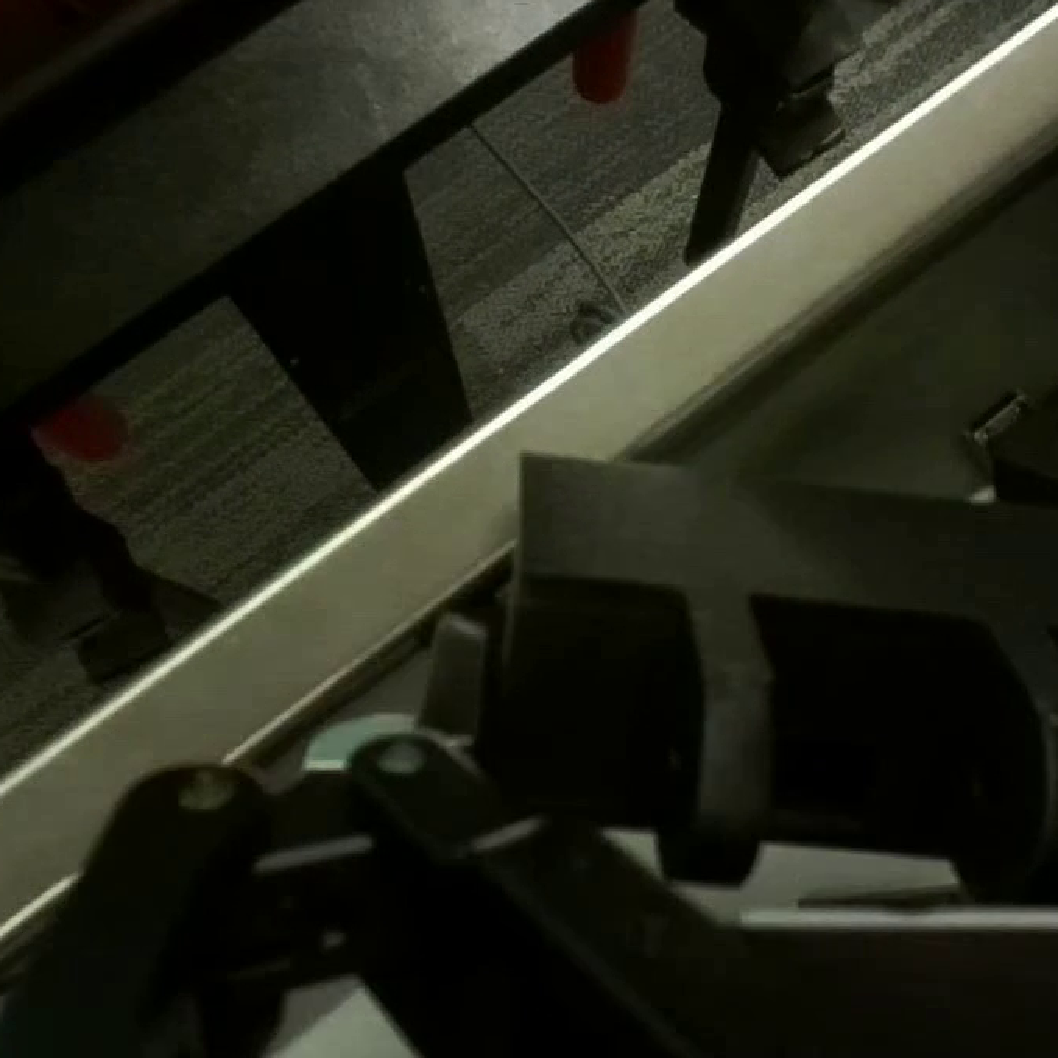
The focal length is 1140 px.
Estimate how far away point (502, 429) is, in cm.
16.3
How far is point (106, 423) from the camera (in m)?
0.403
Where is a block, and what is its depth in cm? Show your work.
Position in the image: (801, 535)
Edges: (814, 845), (855, 489)
Apparent size = √((855 - 814)² + (845 - 489)²) = 358 px
Actual size ≈ 4.5 cm
Distance = focal length · actual size / apparent size = 1140 · 4.5 / 358 = 14.3 cm
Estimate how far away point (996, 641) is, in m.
0.124
